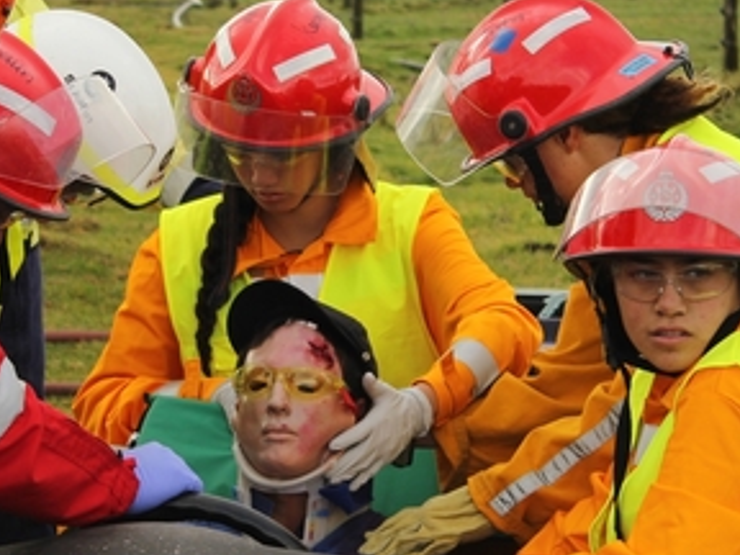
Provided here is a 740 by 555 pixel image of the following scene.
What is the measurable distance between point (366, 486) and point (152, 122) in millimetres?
880

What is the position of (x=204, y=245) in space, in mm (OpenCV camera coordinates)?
(-366, -71, 4535)

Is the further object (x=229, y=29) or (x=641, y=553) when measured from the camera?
(x=229, y=29)

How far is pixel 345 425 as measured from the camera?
4044 millimetres

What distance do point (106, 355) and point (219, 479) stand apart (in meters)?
0.55

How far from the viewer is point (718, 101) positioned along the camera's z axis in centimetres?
408

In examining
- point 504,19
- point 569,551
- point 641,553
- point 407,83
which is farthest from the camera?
point 407,83

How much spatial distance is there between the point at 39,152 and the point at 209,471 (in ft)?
2.83

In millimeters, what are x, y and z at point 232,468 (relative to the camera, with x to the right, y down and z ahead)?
(-280, 390, 4184)

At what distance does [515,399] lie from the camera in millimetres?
4294

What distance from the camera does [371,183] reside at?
4.56 metres

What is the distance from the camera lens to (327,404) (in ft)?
13.2

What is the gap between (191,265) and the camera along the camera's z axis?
4.52m

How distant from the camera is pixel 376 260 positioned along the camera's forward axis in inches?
176

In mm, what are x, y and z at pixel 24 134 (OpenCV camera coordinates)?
(-612, -253, 3627)

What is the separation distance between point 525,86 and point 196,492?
1.26 metres

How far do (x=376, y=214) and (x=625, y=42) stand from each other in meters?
0.70

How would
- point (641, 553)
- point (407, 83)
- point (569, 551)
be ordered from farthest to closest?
point (407, 83) → point (569, 551) → point (641, 553)

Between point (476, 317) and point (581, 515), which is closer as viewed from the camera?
point (581, 515)

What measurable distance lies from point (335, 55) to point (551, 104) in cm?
63

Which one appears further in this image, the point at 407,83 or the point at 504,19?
the point at 407,83

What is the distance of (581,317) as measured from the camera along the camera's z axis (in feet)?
13.8

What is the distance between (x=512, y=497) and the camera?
3851mm
